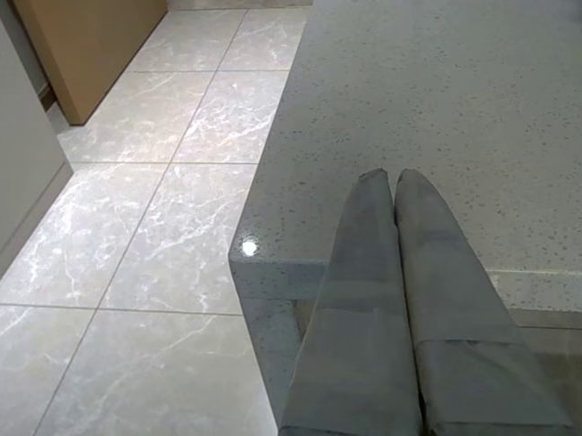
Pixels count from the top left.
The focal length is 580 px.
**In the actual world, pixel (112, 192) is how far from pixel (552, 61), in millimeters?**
Roughly 1579 mm in a straight line.

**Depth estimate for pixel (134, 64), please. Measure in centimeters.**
I'd estimate 262.1 cm.

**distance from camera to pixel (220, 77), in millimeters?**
Pixel (220, 77) sits about 2437 mm away.

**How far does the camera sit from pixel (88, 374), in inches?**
About 54.1 in from the camera.

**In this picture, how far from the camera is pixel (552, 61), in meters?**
I'd say 0.541 m.

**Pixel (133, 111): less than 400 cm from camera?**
yes

